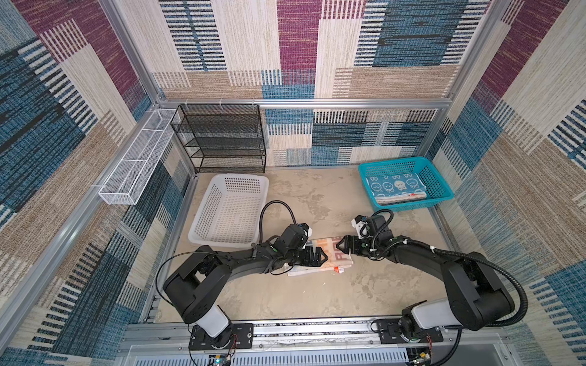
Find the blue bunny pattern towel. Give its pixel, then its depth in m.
(399, 186), 1.099 m
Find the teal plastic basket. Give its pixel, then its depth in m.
(437, 190), 1.043 m
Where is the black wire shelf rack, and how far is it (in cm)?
(217, 138), 111.9 cm
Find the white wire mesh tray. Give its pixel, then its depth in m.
(154, 136), 0.871 m
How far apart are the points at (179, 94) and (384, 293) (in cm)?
110.0
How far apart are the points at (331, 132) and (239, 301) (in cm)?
82.1
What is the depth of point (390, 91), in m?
0.949
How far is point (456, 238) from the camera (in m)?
0.969
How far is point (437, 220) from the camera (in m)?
1.075
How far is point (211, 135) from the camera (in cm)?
110.6
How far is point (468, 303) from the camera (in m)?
0.435
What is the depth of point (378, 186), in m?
1.099
